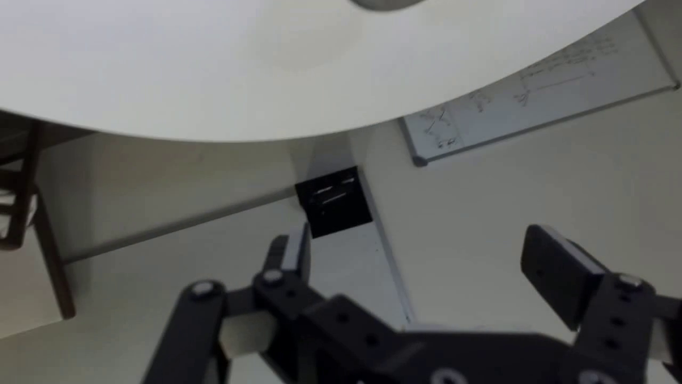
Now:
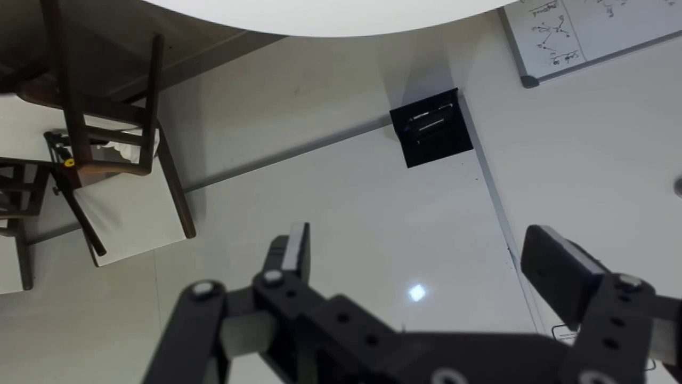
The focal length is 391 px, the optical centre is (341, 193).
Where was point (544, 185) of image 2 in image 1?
[435, 256]
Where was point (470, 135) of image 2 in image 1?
[370, 208]
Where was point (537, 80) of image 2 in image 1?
[426, 160]
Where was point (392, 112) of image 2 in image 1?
[297, 185]
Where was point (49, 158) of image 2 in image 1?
out of view
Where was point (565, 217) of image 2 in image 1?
[455, 286]
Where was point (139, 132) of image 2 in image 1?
[11, 200]
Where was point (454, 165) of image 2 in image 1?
[356, 236]
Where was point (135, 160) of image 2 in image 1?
[2, 232]
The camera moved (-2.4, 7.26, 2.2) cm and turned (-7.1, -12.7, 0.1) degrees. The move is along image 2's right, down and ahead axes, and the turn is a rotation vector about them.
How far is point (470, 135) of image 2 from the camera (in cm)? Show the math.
Same point in image 1: (370, 208)
Lens distortion: small
Corrected for the turn = (370, 208) rotated by (7.1, 12.7, -0.1) degrees = (460, 159)
Disparity in y = 159 - 135 = 24 px
Pixels from centre = 159 - 193 = -34 px
Depth = (focal length × move down - pixels from centre × move ahead) / disparity = (391 × 7.26 - (-34) × 2.2) / 24 = (2838.66 - (-74.8)) / 24 = 2913.46 / 24 = 121.4 cm
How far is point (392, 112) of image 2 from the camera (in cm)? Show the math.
Same point in image 1: (297, 185)
Lens distortion: small
Corrected for the turn = (297, 185) rotated by (7.1, 12.7, -0.1) degrees = (384, 136)
Disparity in y = 136 - 112 = 24 px
Pixels from centre = 136 - 193 = -57 px
Depth = (focal length × move down - pixels from centre × move ahead) / disparity = (391 × 7.26 - (-57) × 2.2) / 24 = (2838.66 - (-125.4)) / 24 = 2964.06 / 24 = 123.5 cm
